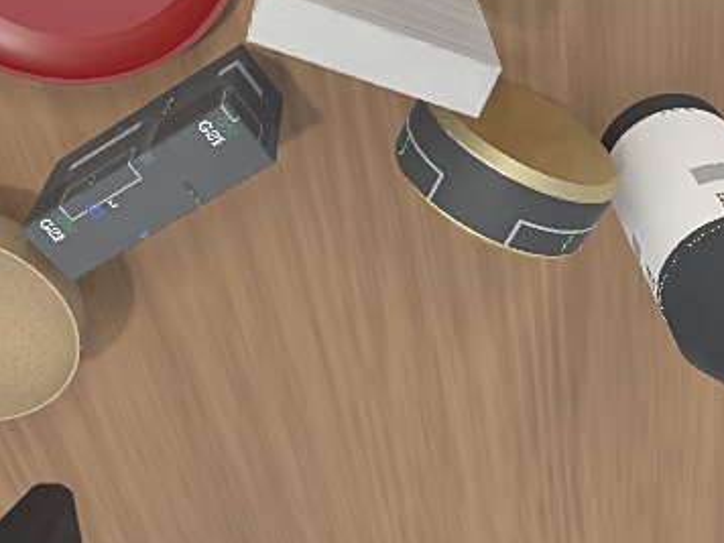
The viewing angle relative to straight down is 36 deg.
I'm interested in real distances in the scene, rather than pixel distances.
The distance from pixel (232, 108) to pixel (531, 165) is 0.11 m.
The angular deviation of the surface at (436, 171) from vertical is 40 deg.
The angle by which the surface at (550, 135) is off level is 90 deg.
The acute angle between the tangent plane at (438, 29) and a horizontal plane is 90 deg.
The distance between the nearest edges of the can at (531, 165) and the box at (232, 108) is 0.05 m.
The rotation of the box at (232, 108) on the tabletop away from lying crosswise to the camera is 33 deg.
